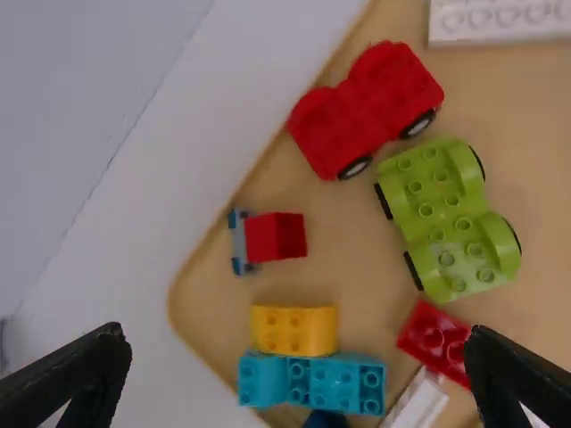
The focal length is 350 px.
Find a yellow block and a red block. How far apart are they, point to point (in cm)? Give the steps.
Yellow block: at (294, 331), depth ≈ 23.9 cm
Red block: at (434, 342), depth ≈ 20.9 cm
Gap in the image plane ≈ 8.5 cm
Depth gap = 23.9 − 20.9 = 3.0 cm
Straight-line distance = √(gap in the image plane² + depth gap²) = √(8.5² + 3.0²) = 9.0 cm
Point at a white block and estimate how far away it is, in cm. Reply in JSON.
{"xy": [500, 20], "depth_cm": 21.9}
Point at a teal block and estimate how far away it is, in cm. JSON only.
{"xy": [312, 384], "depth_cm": 23.4}
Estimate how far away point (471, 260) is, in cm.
20.6
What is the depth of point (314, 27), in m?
0.271
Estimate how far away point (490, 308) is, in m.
0.222
